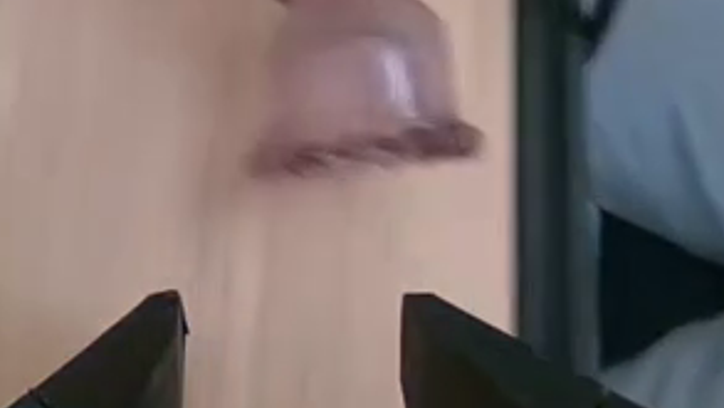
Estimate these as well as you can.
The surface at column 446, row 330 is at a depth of 0.09 metres.
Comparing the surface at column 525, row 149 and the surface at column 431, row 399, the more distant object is the surface at column 525, row 149.
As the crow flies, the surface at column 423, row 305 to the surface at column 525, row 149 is 0.09 metres.
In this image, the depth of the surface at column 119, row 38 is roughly 0.14 metres.
